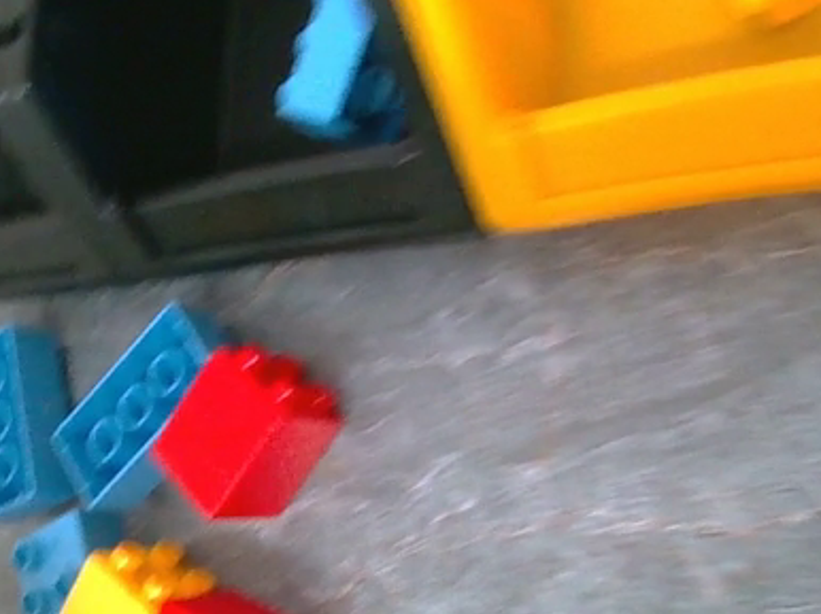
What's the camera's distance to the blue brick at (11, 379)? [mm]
Looks like 293mm.
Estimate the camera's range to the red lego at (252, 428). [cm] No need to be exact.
Estimated at 23cm.
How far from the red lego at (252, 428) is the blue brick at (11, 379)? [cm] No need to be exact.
It comes to 12cm.
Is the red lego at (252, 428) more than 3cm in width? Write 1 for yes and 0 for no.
1
